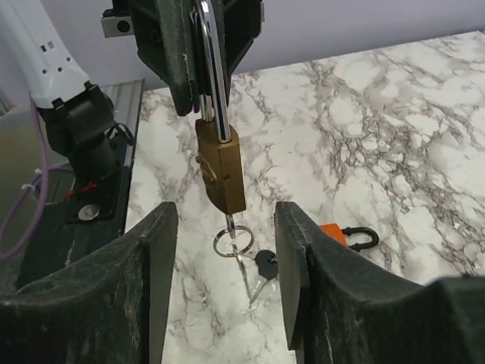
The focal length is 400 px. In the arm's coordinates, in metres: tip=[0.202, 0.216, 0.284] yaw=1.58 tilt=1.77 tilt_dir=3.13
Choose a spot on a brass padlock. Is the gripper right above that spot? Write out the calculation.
Brass padlock: at (219, 158)
Where the gripper would land: (226, 206)
Gap right in the picture ≈ 0.001 m
Gap up in the picture ≈ -0.003 m
Picture right, in the arm's axes = (cos(yaw), sin(yaw)) = (cos(1.58), sin(1.58)) = (-0.009, 1.000)
Picture up, in the arm's axes = (-sin(yaw), cos(yaw)) = (-1.000, -0.009)
Move = gap right × picture right + gap up × picture up = 0.001 × (-0.009, 1.000) + (-0.003) × (-1.000, -0.009) = (0.003, 0.001) m
Goal = tip + move = (0.202, 0.216) + (0.003, 0.001) = (0.205, 0.217) m
Distance to move = √(0.003² + 0.001²) = 0.003 m
Lined up (within 0.02 m)? 0.003 < 0.02, so yes
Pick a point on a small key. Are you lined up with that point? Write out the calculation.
Small key: at (266, 262)
Where the gripper would land: (226, 206)
Gap right in the picture ≈ 0.007 m
Gap up in the picture ≈ 0.169 m (measured parallel to the ground, though from here the point appears below the landing spot)
Picture right, in the arm's axes = (cos(yaw), sin(yaw)) = (cos(1.58), sin(1.58)) = (-0.009, 1.000)
Picture up, in the arm's axes = (-sin(yaw), cos(yaw)) = (-1.000, -0.009)
Move = gap right × picture right + gap up × picture up = 0.007 × (-0.009, 1.000) + 0.169 × (-1.000, -0.009) = (-0.169, 0.005) m
Goal = tip + move = (0.202, 0.216) + (-0.169, 0.005) = (0.033, 0.221) m
Distance to move = √((-0.169)² + 0.005²) = 0.169 m
Lined up (within 0.02 m)? 0.169 ≥ 0.02, so no
